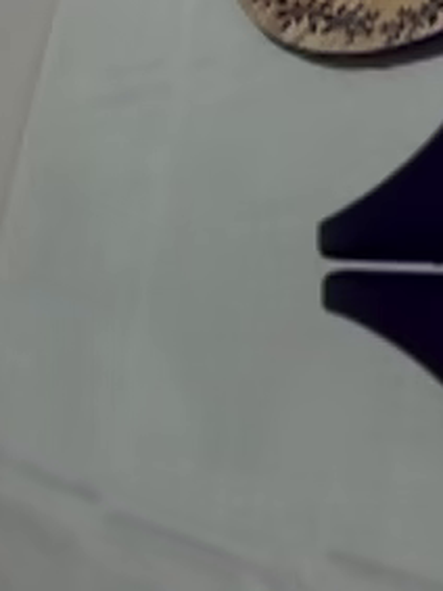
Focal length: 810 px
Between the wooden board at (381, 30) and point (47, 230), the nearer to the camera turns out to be the wooden board at (381, 30).
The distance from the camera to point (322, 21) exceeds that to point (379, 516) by 9.2 centimeters.
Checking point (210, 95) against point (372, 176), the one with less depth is point (372, 176).
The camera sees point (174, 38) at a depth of 54.5 centimeters.
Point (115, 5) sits 61.9 centimeters from the camera.
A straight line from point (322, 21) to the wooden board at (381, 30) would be 4.5 centimeters long.
